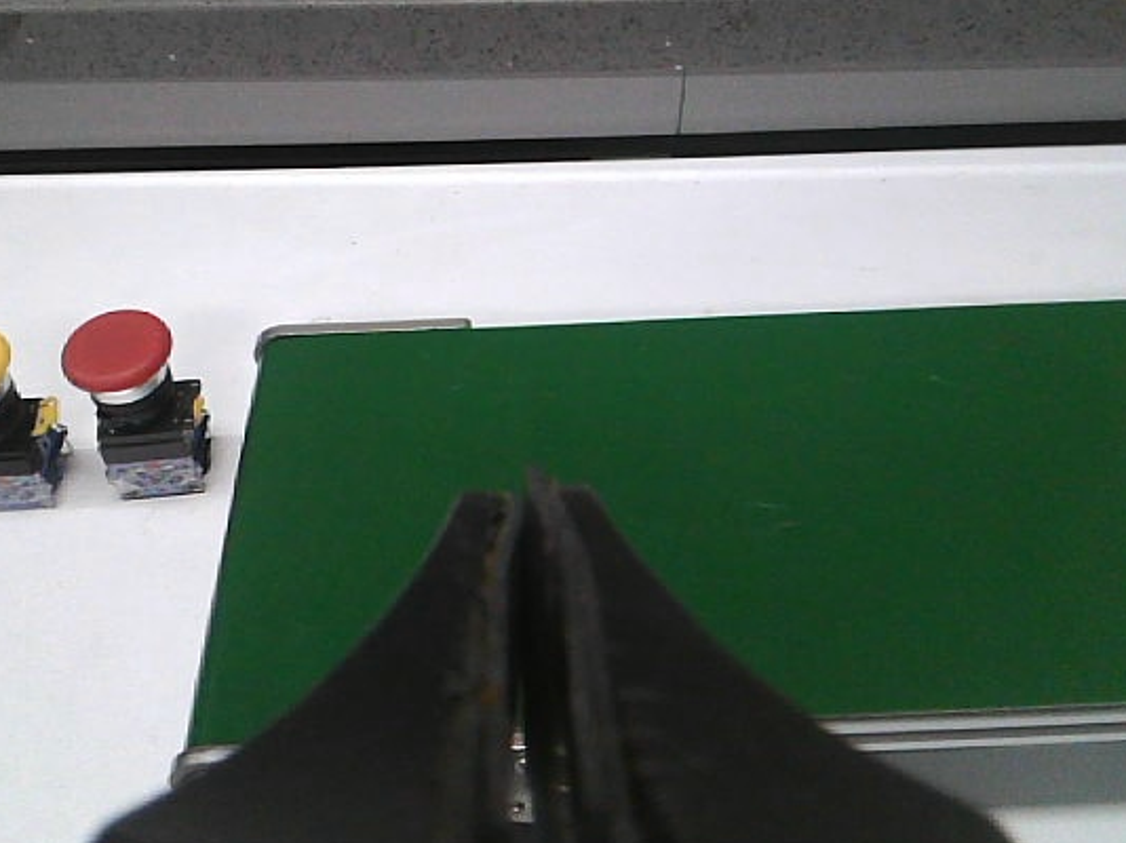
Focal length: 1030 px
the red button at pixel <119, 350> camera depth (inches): 15
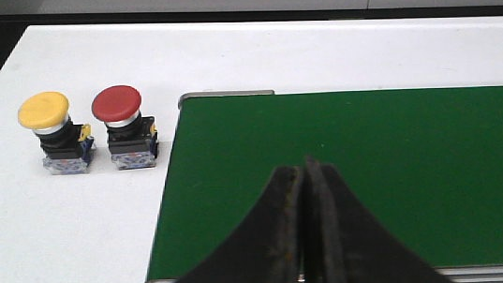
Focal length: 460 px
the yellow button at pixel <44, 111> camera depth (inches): 14
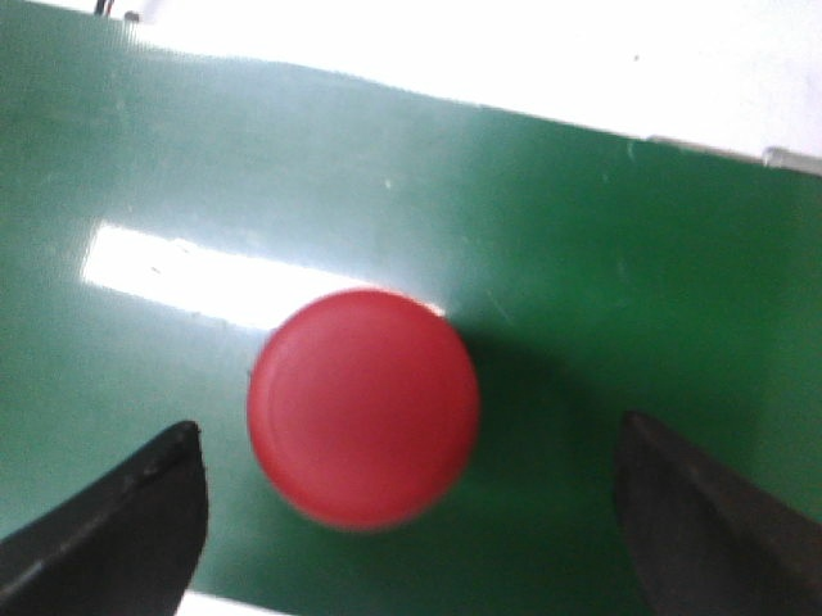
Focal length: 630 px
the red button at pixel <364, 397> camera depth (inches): 4
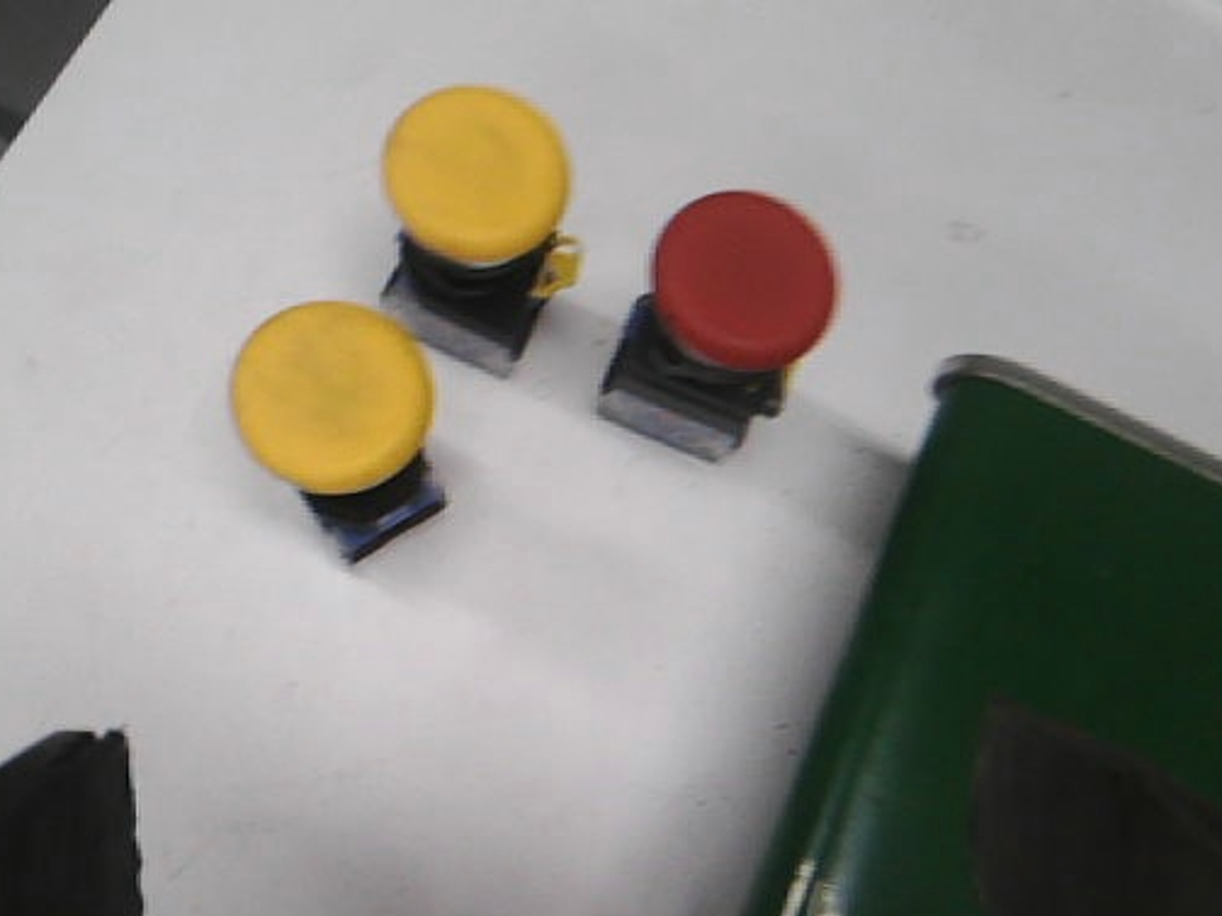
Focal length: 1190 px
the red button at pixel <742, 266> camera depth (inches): 9
